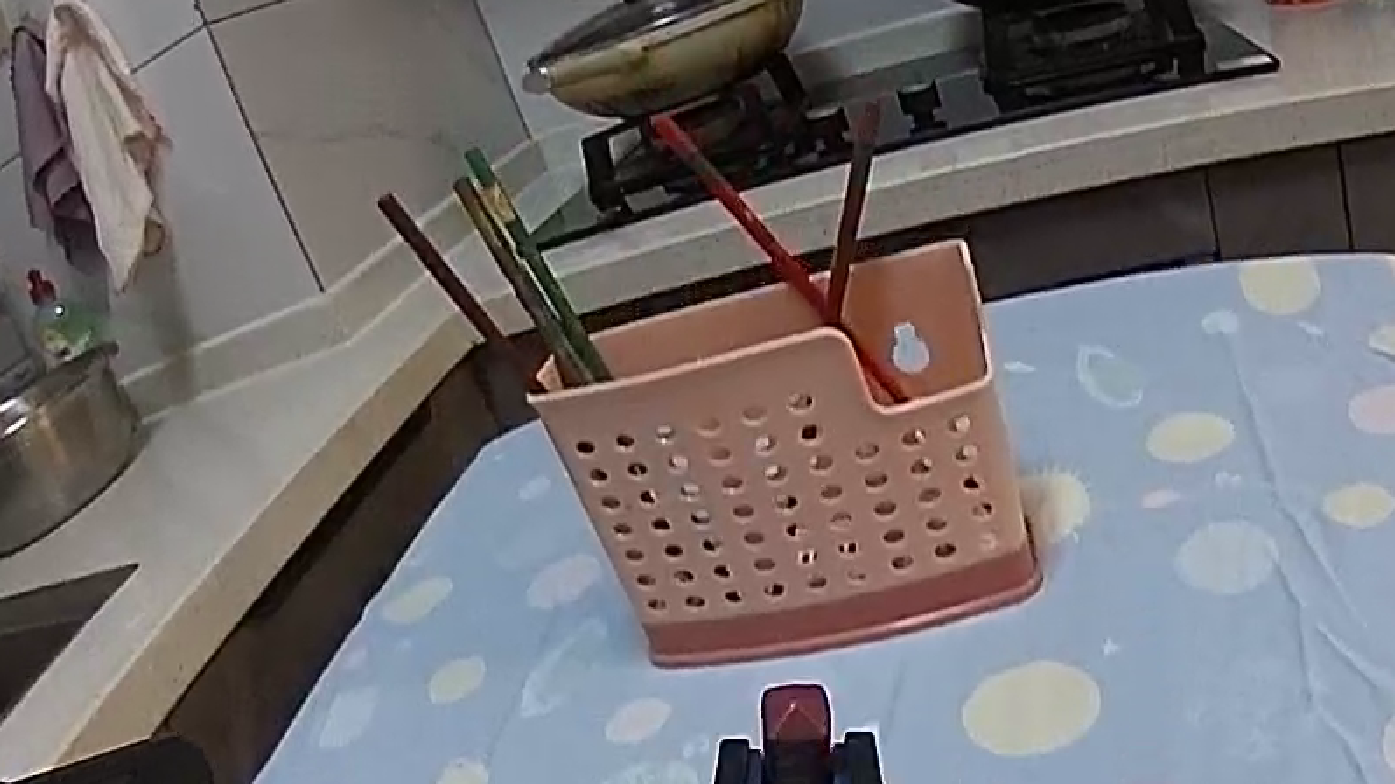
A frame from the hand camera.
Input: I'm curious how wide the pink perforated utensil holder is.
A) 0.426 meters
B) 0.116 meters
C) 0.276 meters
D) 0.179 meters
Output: D) 0.179 meters
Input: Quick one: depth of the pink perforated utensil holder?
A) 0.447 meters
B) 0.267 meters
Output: A) 0.447 meters
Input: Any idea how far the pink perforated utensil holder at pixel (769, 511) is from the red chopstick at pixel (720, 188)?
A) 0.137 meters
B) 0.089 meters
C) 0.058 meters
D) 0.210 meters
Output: A) 0.137 meters
